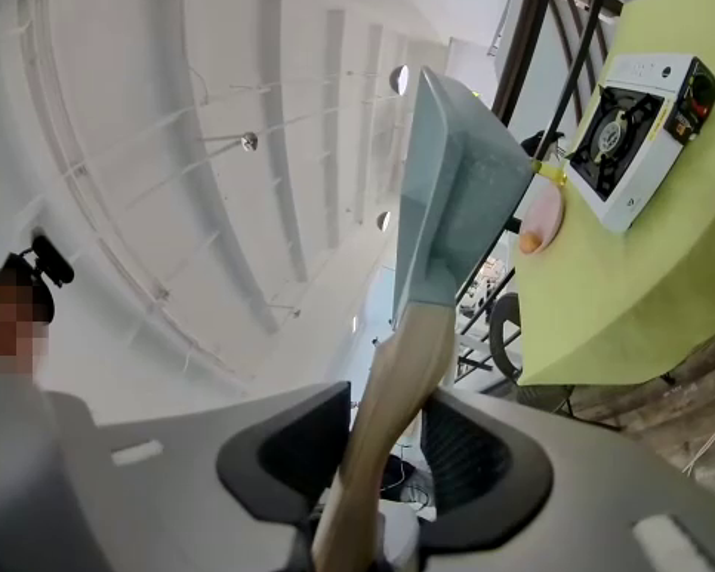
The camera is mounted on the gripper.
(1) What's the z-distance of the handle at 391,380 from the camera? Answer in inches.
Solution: around 3.4 inches
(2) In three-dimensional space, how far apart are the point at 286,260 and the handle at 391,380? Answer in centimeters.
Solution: around 448.6 centimeters
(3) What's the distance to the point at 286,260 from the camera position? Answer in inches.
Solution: around 169.7 inches
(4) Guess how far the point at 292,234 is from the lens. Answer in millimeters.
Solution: around 4191 millimeters
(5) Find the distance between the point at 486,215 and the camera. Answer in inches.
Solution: around 3.0 inches
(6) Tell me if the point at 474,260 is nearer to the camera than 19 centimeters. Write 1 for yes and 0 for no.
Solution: 1
